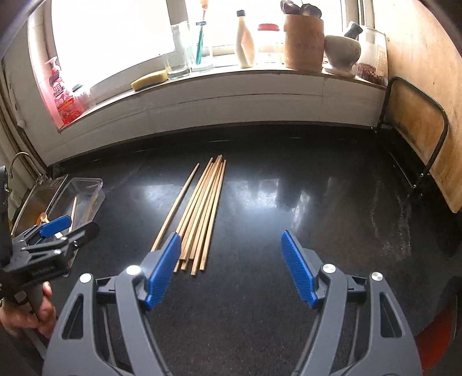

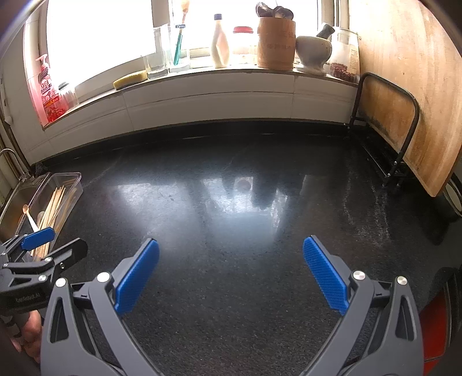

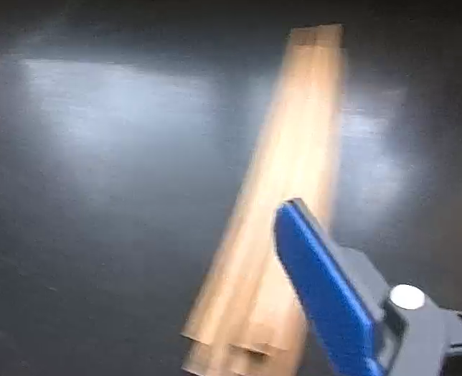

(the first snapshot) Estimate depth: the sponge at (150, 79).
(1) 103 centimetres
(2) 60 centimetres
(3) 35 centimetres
(3) 35 centimetres
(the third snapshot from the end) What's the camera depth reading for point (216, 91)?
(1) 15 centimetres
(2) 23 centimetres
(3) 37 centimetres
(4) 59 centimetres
(3) 37 centimetres
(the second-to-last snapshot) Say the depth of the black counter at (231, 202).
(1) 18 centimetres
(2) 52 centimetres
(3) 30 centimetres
(3) 30 centimetres
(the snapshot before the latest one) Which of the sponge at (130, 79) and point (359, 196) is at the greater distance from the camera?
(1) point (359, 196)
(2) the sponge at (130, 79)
(2) the sponge at (130, 79)
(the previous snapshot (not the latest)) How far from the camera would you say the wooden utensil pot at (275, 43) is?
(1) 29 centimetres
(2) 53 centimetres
(1) 29 centimetres
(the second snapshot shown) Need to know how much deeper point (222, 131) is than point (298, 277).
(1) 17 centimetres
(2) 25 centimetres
(2) 25 centimetres
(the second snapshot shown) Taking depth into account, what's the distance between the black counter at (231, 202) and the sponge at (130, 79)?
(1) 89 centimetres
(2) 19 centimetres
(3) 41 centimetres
(3) 41 centimetres
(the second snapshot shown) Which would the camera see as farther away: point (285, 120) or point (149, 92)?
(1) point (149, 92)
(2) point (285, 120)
(2) point (285, 120)
